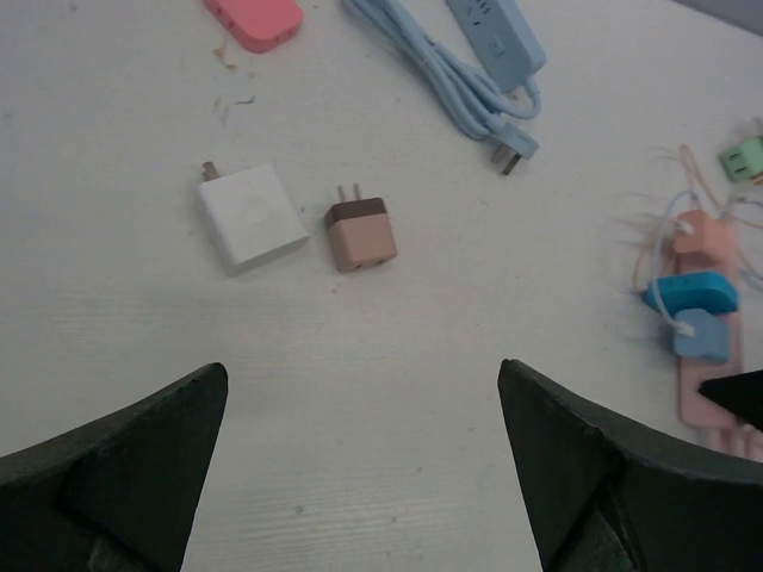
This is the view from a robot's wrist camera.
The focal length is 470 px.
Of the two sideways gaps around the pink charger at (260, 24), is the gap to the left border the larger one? No
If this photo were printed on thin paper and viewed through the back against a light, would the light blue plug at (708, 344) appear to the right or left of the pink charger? Left
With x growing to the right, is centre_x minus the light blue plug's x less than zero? Yes
